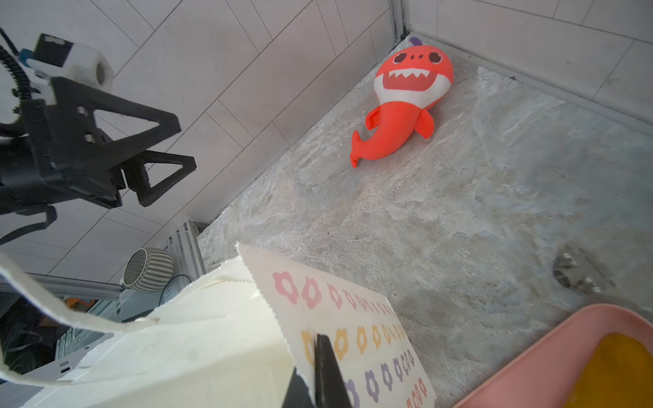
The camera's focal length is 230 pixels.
Q: Between point x=352, y=392 and point x=382, y=99, how far is it (centimeters)?
A: about 43.4 cm
Q: What's the range from the camera to point x=489, y=34 (centimeters)?
A: about 41.9 cm
Q: what's the real distance point x=372, y=170 to point x=42, y=88
In centimeters, please.
A: about 42.4 cm
Q: how far apart point x=489, y=34 and point x=70, y=32
In centimeters, please.
A: about 68.3 cm
Q: State how much farther from the camera point x=70, y=32 is than point x=352, y=392. In centimeters, please.
A: about 24.5 cm
Q: Of point x=382, y=99 and point x=42, y=88, which sits deeper in the scene?
A: point x=382, y=99
Q: I'd like the distance from the camera to point x=372, y=170. In centimeters, please.
A: about 45.2 cm
Q: Depth reading at point x=509, y=96 (centimeters)?
A: about 38.8 cm
